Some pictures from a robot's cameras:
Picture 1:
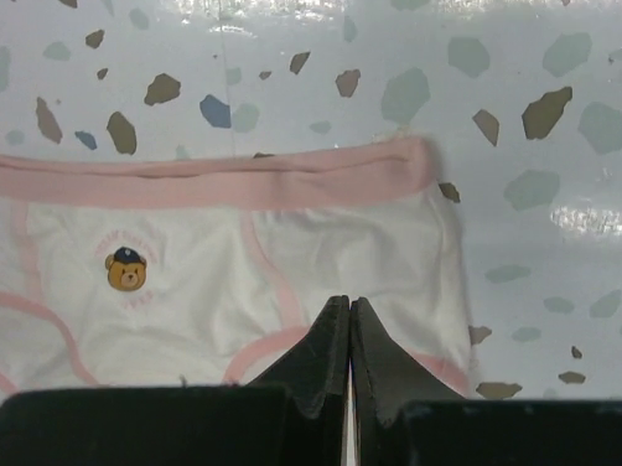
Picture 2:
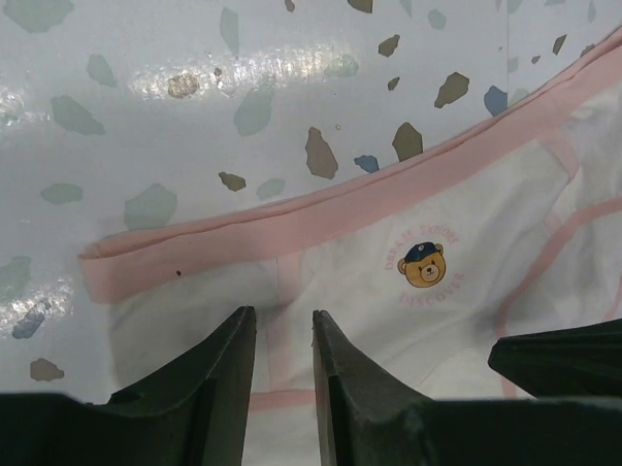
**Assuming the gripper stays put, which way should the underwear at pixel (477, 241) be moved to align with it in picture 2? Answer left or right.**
left

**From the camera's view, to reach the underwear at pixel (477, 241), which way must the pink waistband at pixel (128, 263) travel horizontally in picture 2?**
right

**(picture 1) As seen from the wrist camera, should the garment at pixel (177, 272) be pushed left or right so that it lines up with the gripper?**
right

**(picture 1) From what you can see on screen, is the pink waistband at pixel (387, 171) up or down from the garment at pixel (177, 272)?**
up

